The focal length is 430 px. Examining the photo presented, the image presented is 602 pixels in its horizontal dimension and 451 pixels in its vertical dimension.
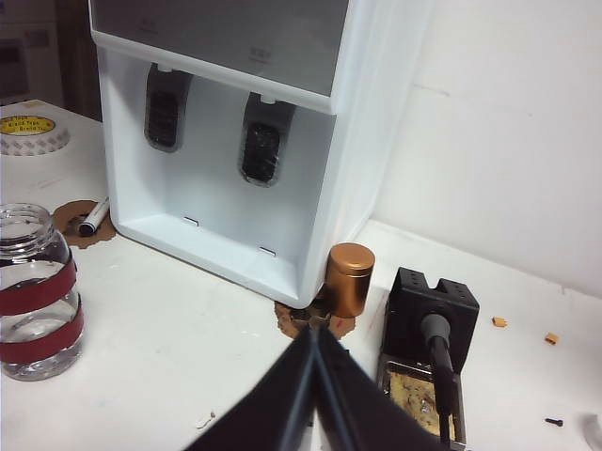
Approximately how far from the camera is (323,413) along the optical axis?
0.071 meters

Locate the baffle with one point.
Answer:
[262, 150]

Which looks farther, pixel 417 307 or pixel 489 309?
pixel 489 309

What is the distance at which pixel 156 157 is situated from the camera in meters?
0.468

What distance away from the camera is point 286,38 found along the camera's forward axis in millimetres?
308

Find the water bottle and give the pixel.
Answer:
(33, 292)

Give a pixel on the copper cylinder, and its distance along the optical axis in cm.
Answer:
[348, 279], 41.8 cm

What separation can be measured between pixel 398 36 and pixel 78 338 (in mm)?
371

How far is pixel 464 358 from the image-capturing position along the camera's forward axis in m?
0.369

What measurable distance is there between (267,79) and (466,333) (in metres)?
0.266

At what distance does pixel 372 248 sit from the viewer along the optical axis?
0.567m

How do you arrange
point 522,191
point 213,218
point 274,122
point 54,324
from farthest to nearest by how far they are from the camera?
point 522,191 → point 213,218 → point 274,122 → point 54,324

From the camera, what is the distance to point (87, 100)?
1901 millimetres

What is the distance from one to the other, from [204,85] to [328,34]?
155 millimetres

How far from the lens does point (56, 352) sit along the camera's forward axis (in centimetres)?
32.1

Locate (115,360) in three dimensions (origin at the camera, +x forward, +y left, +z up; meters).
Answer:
(0.352, 0.157, -0.111)

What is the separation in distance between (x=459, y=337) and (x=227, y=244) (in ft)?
0.855

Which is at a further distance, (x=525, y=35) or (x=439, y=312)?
(x=525, y=35)

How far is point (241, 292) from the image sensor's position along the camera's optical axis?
446mm

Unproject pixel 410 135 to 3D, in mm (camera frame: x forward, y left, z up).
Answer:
(569, -138, 118)
